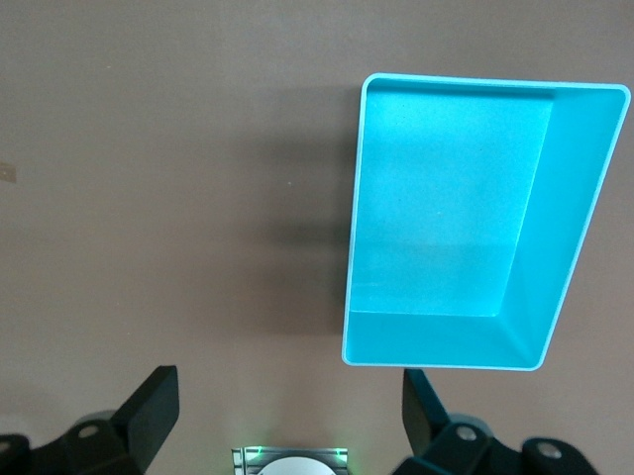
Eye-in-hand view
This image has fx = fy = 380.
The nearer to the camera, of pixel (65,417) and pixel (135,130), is pixel (135,130).
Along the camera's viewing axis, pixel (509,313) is 515 millimeters out.
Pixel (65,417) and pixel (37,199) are 375 millimeters apart.
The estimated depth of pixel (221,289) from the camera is 528 millimeters.
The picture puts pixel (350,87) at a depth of 429 millimeters.
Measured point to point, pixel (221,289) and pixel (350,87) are 310 millimeters apart.
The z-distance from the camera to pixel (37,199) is 479 millimeters.
